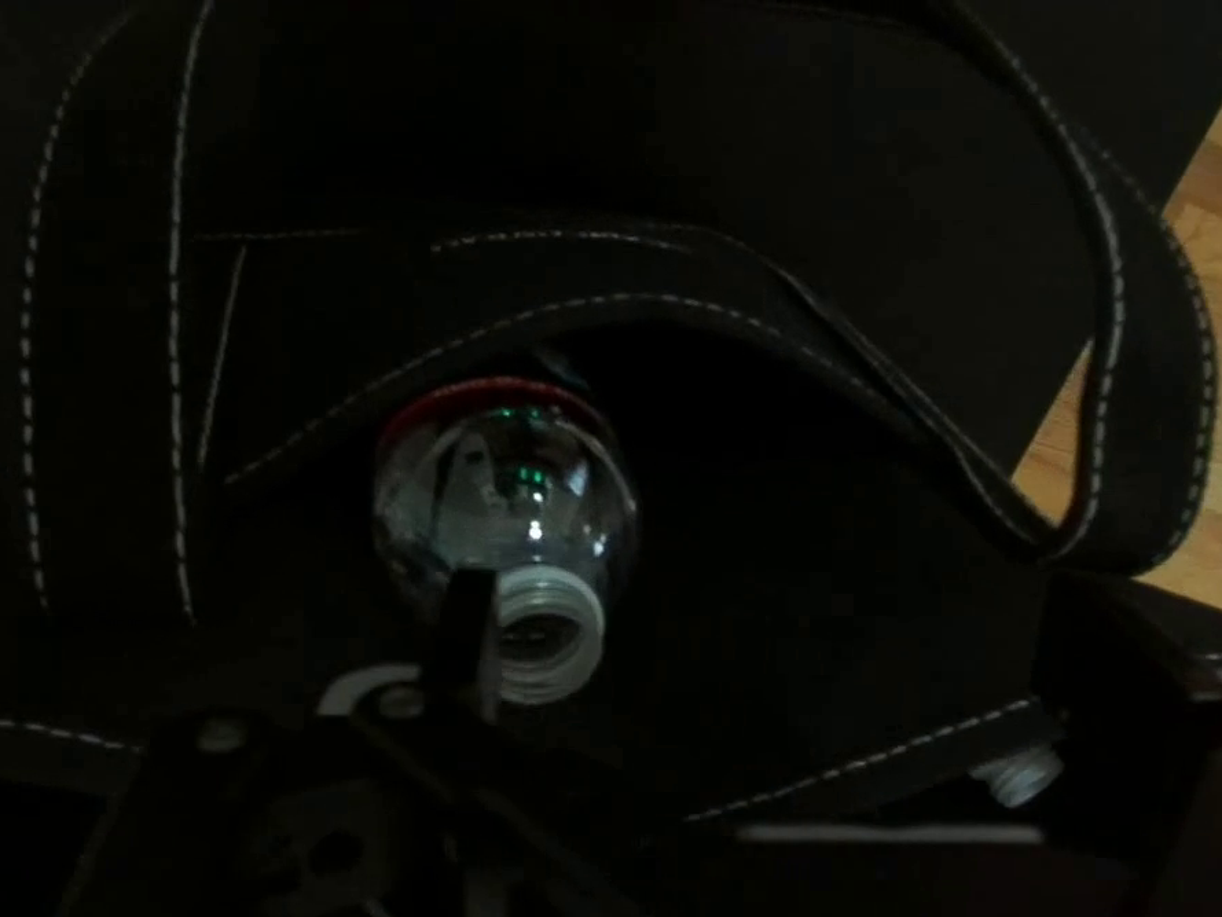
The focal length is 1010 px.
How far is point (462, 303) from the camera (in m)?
0.27
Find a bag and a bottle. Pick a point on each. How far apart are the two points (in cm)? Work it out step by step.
Bag: at (716, 194), depth ≈ 44.7 cm
Bottle: at (503, 492), depth ≈ 22.4 cm
Gap across the image ≈ 15.5 cm
Depth gap = 44.7 - 22.4 = 22.3 cm
Distance = √(gap across the image² + depth gap²) = √(15.5² + 22.3²) = 27.2 cm
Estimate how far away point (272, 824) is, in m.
0.10
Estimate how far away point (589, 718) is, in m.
0.23
